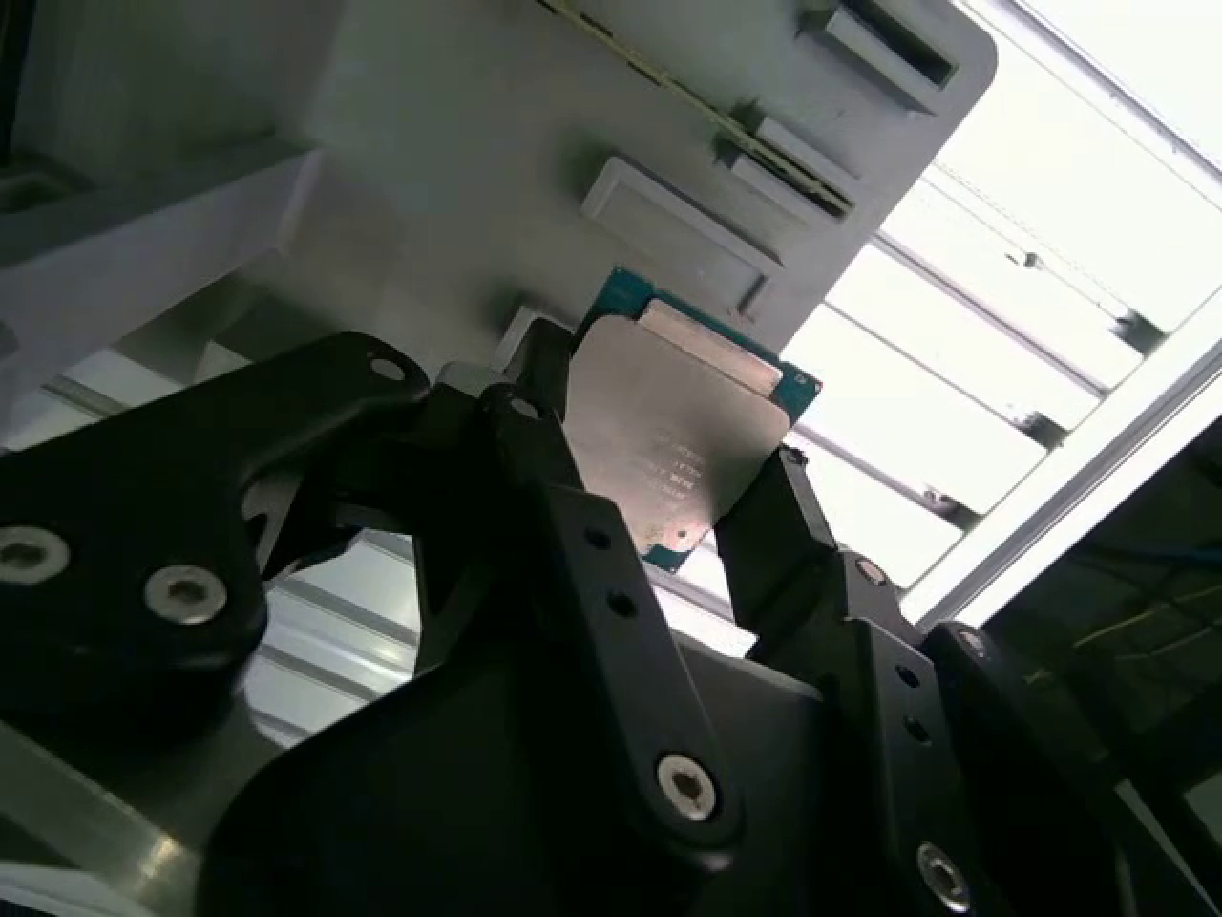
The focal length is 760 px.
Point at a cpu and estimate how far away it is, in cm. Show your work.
Pixel: (678, 440)
Endpoints: (572, 349), (749, 482)
Span in pixels = sqrt((749 - 572)^2 + (482 - 349)^2) = 221 px
Real span: about 4.3 cm
Distance from the camera = focal length * real span / span in pixels = 760 * 4.3 / 221 = 14.8 cm
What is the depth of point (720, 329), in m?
0.136
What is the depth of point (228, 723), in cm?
6.2
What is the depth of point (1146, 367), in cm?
23.8
